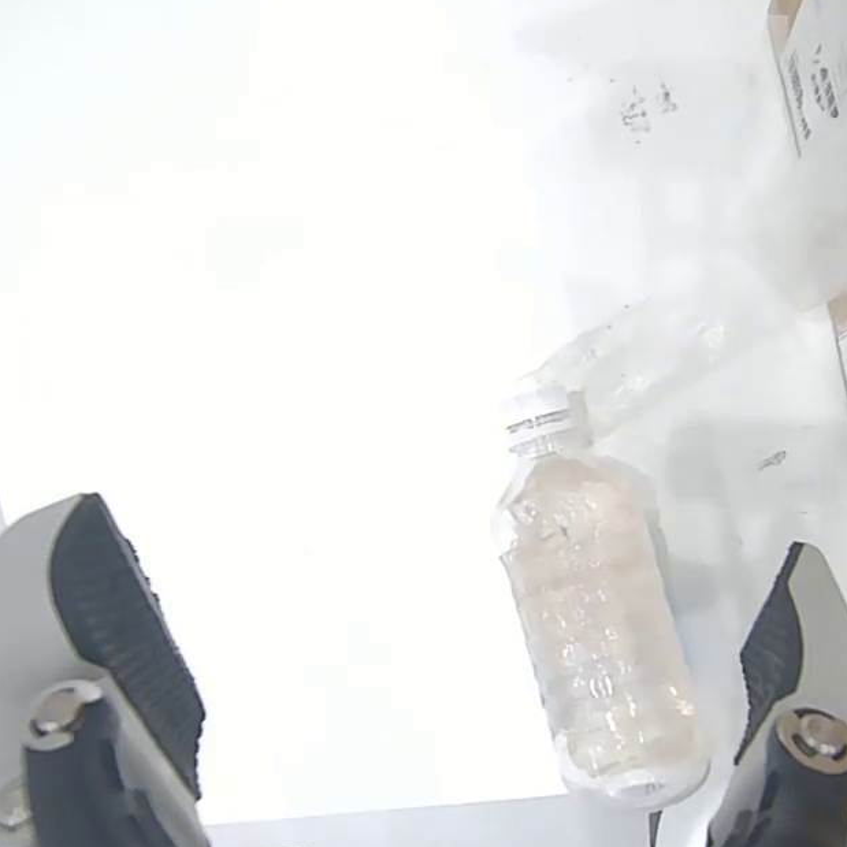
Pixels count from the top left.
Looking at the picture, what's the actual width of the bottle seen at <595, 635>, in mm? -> 64
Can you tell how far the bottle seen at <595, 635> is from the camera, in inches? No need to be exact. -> 11
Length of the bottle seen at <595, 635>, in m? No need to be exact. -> 0.19
